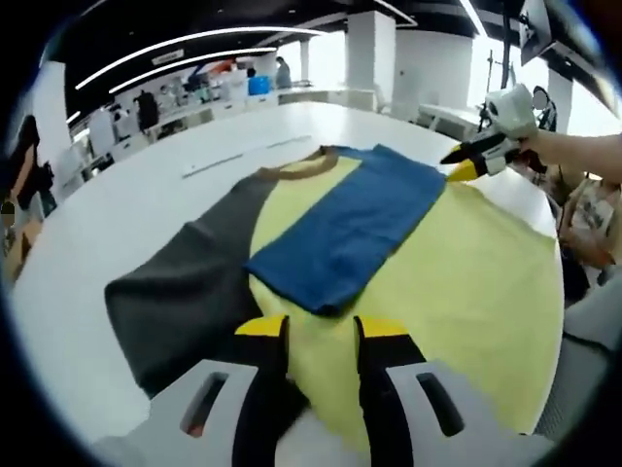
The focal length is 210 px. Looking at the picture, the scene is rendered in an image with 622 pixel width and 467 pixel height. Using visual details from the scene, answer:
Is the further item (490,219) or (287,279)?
(490,219)

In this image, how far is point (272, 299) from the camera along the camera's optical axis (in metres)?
0.142

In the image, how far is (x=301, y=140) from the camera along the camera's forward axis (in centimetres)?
41.5

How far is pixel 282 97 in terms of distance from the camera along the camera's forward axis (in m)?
2.220

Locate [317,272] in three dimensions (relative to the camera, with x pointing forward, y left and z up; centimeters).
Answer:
(15.9, 0.2, -3.3)

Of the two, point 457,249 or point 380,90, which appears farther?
point 380,90

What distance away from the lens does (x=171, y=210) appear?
0.763 feet

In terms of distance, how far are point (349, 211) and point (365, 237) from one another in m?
0.041

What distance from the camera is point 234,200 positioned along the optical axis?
0.774 ft

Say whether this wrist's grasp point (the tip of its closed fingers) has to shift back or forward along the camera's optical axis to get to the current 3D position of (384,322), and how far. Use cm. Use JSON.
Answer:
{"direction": "back", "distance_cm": 2.5}

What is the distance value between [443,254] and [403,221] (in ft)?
0.182

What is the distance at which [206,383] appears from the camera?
47mm

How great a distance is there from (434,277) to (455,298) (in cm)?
2.7

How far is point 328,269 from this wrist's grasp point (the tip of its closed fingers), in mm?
44

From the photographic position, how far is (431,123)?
1.717m

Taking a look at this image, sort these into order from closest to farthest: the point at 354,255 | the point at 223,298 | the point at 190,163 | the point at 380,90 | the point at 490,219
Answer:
1. the point at 223,298
2. the point at 354,255
3. the point at 490,219
4. the point at 190,163
5. the point at 380,90

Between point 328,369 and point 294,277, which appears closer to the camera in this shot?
point 328,369

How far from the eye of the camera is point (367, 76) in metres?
3.096

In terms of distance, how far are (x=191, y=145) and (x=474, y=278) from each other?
0.664 meters

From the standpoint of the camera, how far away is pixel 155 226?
20.7 centimetres

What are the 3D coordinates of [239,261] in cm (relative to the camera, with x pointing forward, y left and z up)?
(16.7, 6.8, -2.7)

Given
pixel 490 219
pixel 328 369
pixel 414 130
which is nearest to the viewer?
pixel 328 369

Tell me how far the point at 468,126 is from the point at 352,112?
1.513 metres

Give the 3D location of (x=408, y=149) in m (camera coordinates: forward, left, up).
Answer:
(0.393, -0.193, 0.174)

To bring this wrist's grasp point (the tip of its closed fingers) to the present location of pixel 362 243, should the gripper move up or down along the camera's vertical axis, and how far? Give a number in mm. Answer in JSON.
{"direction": "up", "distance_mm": 38}

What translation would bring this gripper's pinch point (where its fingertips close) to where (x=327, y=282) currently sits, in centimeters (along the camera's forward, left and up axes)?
(2.9, -0.8, 1.1)

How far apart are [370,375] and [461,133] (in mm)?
2737
